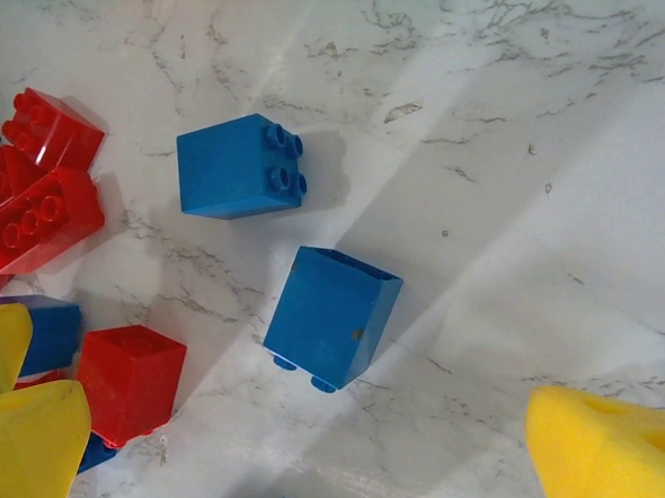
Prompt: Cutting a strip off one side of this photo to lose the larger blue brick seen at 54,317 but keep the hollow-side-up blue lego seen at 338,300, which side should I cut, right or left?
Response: left

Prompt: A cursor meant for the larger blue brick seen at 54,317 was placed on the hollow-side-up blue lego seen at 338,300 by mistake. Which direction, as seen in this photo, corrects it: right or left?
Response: left

